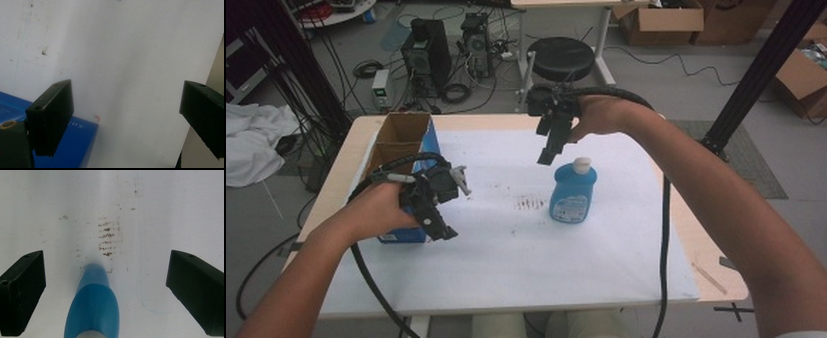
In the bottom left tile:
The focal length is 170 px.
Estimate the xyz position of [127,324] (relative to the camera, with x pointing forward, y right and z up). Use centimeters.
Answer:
(33.1, 2.9, -13.6)

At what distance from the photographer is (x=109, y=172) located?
11.85 inches

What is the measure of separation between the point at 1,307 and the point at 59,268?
0.247 m

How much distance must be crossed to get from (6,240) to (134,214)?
0.787 ft

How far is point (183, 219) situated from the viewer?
0.326 meters

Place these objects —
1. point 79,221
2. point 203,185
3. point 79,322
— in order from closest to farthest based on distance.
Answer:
point 79,322 → point 79,221 → point 203,185

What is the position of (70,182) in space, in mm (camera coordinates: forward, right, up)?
(294, -76, 129)

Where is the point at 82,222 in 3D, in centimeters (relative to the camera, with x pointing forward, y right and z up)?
(30.3, -5.4, 5.7)

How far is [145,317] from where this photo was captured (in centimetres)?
33.4

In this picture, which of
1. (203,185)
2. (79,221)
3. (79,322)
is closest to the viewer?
(79,322)

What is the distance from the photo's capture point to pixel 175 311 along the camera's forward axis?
34.1cm

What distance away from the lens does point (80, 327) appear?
0.145m

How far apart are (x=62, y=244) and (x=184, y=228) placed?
0.739 feet

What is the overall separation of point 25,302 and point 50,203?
0.844 feet

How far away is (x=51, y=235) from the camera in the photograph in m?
0.298

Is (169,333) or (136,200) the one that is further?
(169,333)

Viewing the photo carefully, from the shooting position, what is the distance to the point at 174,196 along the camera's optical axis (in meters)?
0.320

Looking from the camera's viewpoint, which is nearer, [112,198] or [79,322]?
[79,322]

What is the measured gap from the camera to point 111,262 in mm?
316

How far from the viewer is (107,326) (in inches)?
5.85

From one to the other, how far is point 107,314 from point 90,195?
219 millimetres

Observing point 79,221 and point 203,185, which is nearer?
point 79,221

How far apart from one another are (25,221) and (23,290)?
10.19 inches
